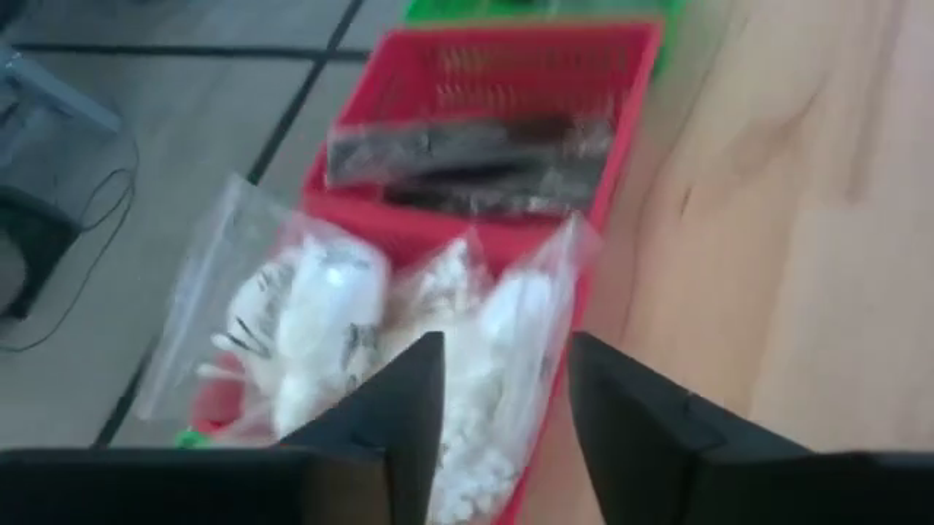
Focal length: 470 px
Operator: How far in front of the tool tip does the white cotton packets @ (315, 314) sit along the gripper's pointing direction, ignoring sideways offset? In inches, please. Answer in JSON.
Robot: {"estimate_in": 2.2}
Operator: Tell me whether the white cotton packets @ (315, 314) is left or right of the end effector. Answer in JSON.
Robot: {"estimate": "left"}
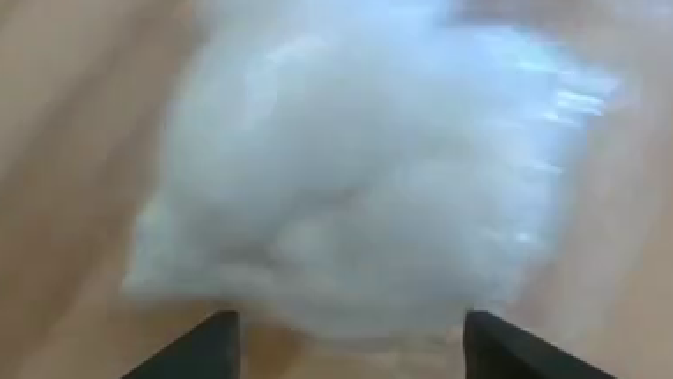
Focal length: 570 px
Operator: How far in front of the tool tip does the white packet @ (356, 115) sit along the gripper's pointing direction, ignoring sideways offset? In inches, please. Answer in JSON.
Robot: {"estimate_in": 0.7}
